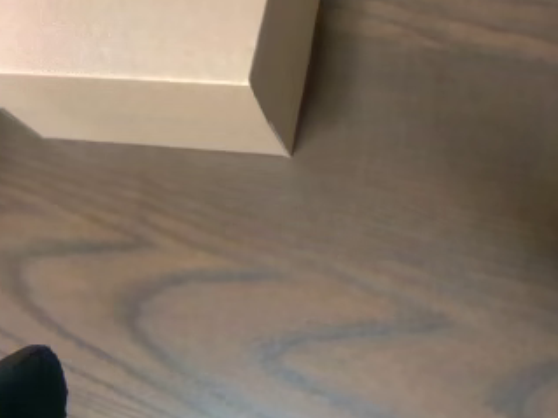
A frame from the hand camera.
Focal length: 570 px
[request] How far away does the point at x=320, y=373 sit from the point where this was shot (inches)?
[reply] Roughly 13.1 in.
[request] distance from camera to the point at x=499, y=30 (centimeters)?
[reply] Somewhere near 37.0 cm.
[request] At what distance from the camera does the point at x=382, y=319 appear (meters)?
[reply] Roughly 0.333 m.
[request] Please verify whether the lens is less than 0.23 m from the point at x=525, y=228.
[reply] No.
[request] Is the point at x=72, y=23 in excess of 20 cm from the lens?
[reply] Yes.
